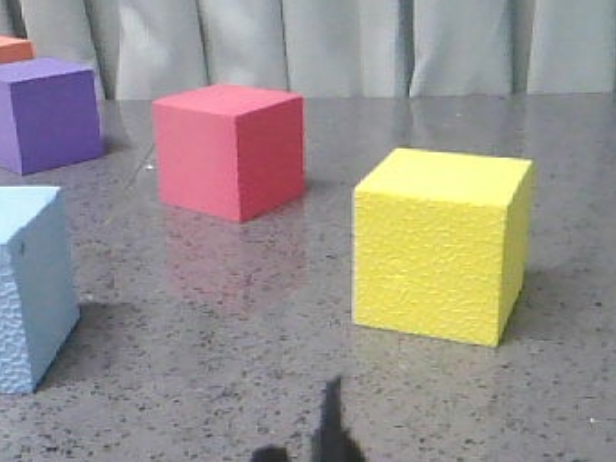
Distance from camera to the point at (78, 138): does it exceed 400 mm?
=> Yes.
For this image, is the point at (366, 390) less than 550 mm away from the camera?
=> Yes.
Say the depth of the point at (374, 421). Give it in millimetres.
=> 304
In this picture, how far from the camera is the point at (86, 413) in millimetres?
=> 313
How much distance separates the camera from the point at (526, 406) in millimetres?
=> 312
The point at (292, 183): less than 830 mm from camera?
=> Yes.
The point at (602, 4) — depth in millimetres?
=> 745
